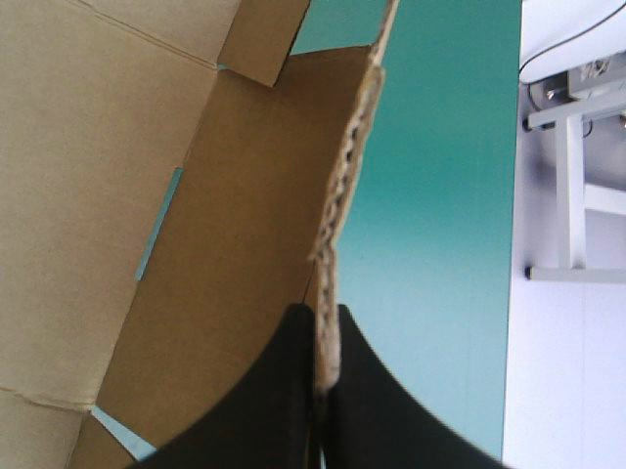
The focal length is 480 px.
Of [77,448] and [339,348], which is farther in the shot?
[77,448]

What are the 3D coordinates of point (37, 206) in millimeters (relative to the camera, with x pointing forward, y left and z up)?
(244, 137, 3)

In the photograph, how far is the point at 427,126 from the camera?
38.4 centimetres

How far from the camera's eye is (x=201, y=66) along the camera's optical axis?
0.284 meters

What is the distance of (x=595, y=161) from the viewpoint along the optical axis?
4.381 ft

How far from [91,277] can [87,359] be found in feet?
0.138

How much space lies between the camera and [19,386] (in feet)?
0.780

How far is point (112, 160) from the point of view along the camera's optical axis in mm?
262

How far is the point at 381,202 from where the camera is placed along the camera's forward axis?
1.196ft

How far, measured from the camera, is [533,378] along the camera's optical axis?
1.105 m

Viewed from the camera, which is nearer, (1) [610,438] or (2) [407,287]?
(2) [407,287]

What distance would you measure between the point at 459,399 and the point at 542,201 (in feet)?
3.095

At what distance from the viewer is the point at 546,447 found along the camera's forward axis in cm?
111.3

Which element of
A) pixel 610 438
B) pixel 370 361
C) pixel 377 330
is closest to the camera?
pixel 370 361

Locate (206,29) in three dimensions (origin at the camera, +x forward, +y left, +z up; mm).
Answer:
(286, 62, 107)

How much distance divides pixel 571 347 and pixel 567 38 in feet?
2.349
